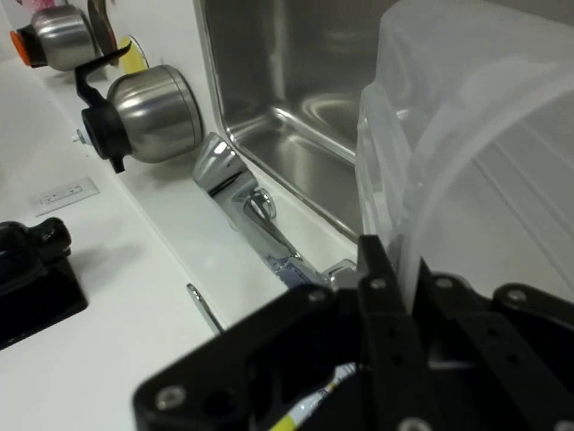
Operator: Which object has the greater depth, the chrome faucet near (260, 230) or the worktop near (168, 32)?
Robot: The worktop.
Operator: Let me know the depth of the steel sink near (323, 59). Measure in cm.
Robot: Around 70.7 cm.
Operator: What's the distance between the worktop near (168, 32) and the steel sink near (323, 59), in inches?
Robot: Around 10.8 in.
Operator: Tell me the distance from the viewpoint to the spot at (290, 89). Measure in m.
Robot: Around 0.780 m.
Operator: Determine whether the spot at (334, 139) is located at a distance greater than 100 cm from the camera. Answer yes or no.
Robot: No.
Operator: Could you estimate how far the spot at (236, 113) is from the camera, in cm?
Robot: Around 77.0 cm.
